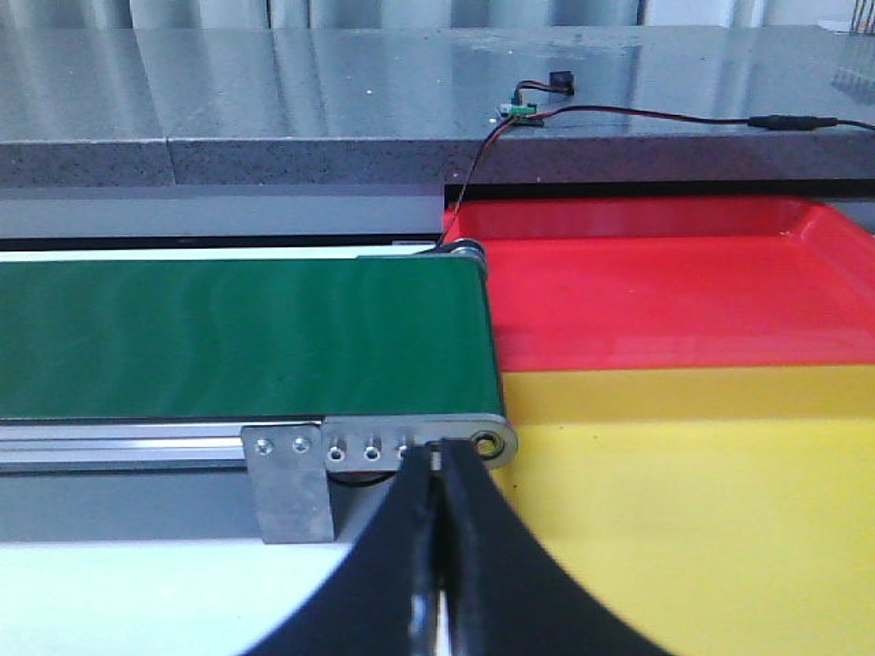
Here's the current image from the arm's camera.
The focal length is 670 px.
quick check: the yellow tray seen at 703,495 left or right of the tool tip Answer: right
Is the red tray seen at 611,283 within a radius of 70 cm around the gripper fingertips? Answer: yes
Measured only along the gripper's pointing direction, how far away from the fingertips is the yellow tray seen at 703,495 in centimeters? Round it. Answer: ~18 cm
